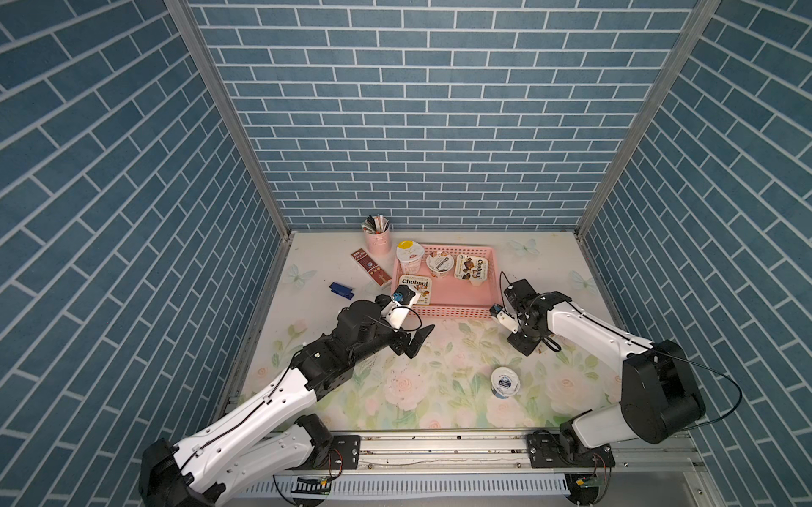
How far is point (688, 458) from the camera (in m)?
0.747
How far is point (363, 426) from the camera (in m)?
0.794
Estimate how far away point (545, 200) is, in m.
1.167
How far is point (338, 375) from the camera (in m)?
0.519
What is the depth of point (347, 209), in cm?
119.2
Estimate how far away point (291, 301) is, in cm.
103.2
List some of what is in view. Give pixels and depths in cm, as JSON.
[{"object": "small blue white yogurt cup", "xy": [505, 382], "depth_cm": 80.8}, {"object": "white yellow yogurt cup", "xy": [410, 253], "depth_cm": 102.6}, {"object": "round Chobani yogurt dark", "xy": [439, 263], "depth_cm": 105.9}, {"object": "square Chobani flip chocolate", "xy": [467, 266], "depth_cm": 106.6}, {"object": "pink pen cup", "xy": [381, 243], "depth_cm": 109.6}, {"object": "red pencil box", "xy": [374, 270], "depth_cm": 109.3}]
